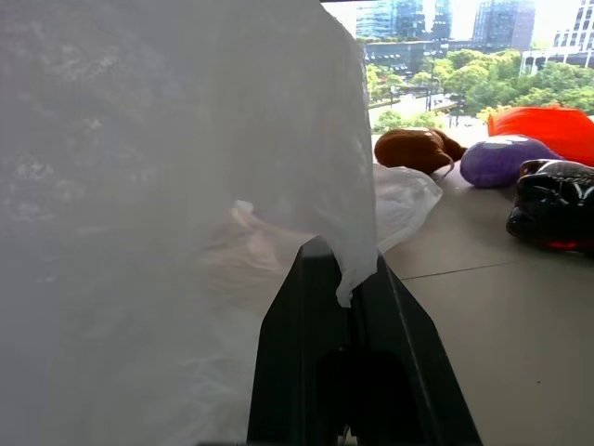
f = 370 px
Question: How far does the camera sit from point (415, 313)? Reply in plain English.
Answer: Roughly 0.064 meters from the viewpoint.

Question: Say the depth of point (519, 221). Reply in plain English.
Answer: Roughly 0.278 meters from the viewpoint.

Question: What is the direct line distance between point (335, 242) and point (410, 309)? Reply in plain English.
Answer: The distance is about 0.019 meters.

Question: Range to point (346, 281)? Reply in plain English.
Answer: That's 0.069 meters.

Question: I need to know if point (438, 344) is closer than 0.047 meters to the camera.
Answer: nope

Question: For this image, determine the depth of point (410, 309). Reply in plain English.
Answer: I'd estimate 0.064 meters.

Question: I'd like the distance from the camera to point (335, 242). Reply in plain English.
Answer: It's 0.073 meters away.

